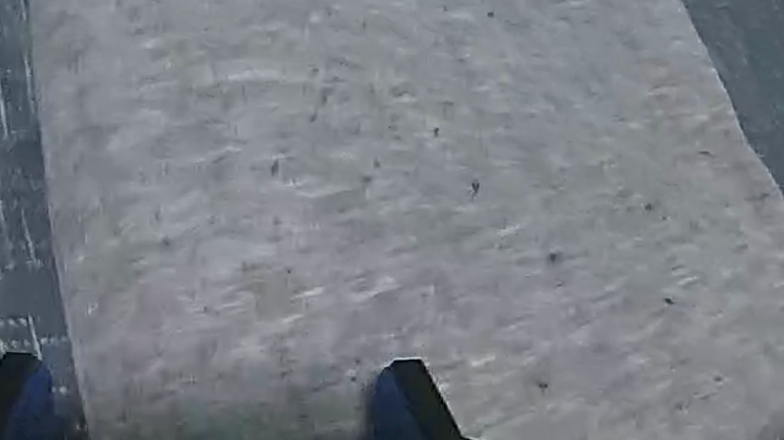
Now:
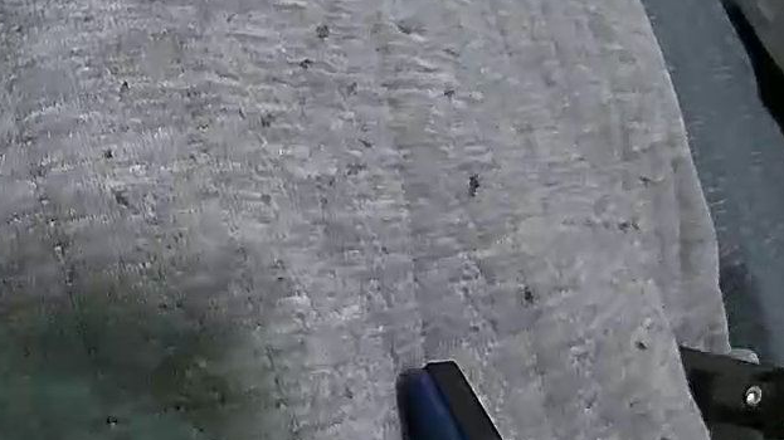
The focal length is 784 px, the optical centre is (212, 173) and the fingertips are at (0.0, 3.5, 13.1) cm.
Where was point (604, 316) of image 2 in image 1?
[631, 299]
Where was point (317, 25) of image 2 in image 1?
[321, 93]
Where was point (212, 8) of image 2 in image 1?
[232, 97]
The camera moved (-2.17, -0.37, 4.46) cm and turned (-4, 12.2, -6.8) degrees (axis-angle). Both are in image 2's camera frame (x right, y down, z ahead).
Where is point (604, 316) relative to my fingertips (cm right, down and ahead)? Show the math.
In image 1: (631, 299)
Lens distortion: significant, but it mostly cancels in the depth
Without the rotation = (631, 299) rotated by (4, -12.2, 6.8) degrees = (420, 270)
Disparity in x = 420 - 604 = -184 px
Pixels from centre = 420 - 212 = 208 px
Depth = (focal length * move right - pixels from centre * move ahead) / disparity = (784 * (-2.17) - 208 * 4.46) / (-184) = (-1701.28 - 927.68) / (-184) = -2628.96 / (-184) = 14.3 cm
Right of the camera: about 8.0 cm
Down from the camera: about 2.9 cm
From the fingertips = (right, down, depth) - fingertips = (8.0, 2.9, 14.3) - (0.0, 3.5, 13.1) = (8.0, -0.6, 1.2) cm
If I closed now, would that point be between the fingertips? no
